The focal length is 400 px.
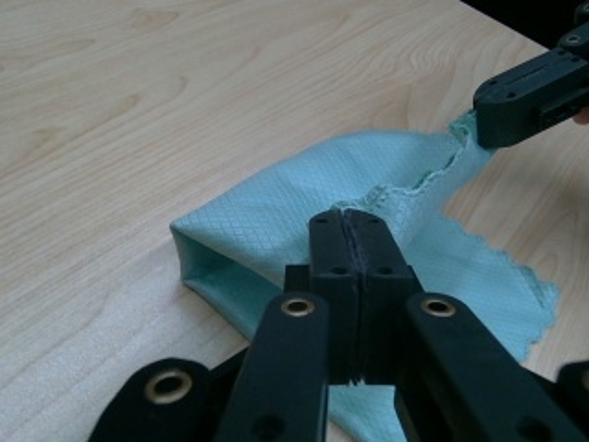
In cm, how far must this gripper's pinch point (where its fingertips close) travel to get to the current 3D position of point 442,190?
5.4

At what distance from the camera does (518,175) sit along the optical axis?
0.255 meters

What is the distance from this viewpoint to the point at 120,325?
0.146 meters

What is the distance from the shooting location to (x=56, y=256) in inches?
6.18

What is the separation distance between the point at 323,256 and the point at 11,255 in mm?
133

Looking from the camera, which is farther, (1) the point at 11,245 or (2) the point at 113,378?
(1) the point at 11,245

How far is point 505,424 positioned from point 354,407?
0.097 meters

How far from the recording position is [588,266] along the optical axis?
0.714 feet

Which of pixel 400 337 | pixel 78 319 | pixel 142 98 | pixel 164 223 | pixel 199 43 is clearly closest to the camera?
pixel 400 337

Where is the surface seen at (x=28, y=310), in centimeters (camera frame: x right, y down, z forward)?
(-9.4, 3.2, 14.3)

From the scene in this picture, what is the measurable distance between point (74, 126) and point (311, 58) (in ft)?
0.543

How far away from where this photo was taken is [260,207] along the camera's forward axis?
123 mm

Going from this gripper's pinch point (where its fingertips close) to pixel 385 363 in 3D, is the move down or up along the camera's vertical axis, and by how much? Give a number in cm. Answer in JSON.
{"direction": "down", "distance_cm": 2.0}

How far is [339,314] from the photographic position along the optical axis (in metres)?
0.077

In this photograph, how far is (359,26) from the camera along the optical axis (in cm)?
33.5

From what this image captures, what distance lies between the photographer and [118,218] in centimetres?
17.4

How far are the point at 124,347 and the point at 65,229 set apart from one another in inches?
2.29

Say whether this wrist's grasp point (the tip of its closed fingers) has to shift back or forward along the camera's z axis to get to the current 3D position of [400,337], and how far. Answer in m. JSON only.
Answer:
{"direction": "back", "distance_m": 0.040}

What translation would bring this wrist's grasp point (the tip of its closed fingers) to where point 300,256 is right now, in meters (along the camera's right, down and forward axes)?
(-0.011, 0.002, -0.006)

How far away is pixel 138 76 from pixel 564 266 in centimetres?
26.3

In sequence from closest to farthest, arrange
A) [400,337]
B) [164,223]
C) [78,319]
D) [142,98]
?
[400,337]
[78,319]
[164,223]
[142,98]

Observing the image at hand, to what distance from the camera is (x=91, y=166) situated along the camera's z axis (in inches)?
7.38

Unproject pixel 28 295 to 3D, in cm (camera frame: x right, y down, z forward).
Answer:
(-9.6, 2.7, 14.6)

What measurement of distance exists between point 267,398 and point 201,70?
0.236m

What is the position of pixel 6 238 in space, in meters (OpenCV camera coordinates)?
(-0.112, 0.007, 0.157)

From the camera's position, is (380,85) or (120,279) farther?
(380,85)

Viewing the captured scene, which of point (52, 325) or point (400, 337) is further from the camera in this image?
point (52, 325)
